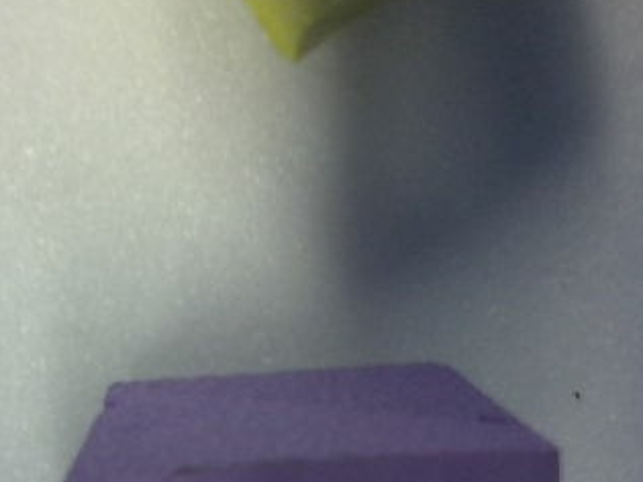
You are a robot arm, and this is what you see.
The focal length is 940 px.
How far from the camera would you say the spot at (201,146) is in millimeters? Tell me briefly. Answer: About 178 millimetres.
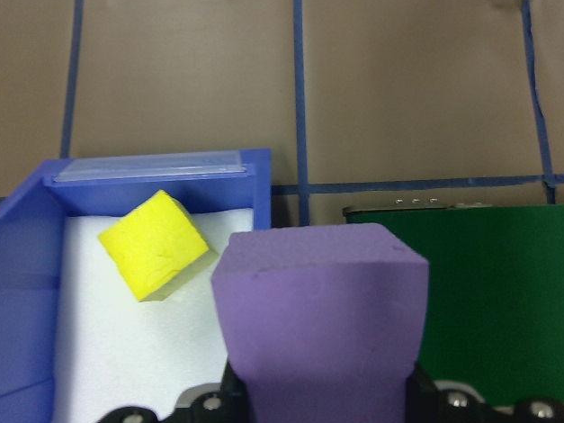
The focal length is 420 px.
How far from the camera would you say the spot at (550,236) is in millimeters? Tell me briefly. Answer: About 323 millimetres.
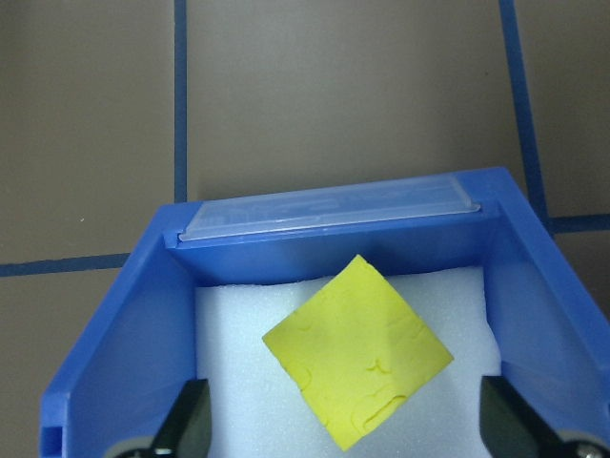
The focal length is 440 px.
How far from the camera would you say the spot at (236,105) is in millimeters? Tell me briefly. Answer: About 320 millimetres.
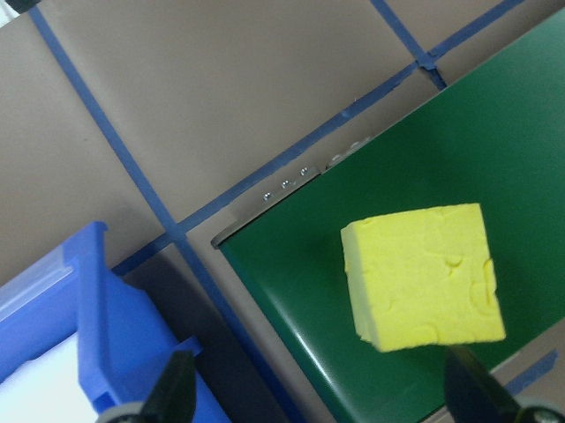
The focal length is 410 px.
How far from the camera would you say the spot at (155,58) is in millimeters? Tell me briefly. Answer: About 338 millimetres.
